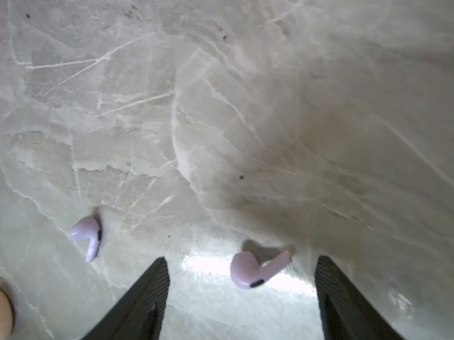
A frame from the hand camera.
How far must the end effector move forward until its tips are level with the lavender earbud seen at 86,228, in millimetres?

49mm

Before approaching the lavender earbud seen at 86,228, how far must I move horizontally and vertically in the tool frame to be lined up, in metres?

0.108m to the left, then 0.028m down

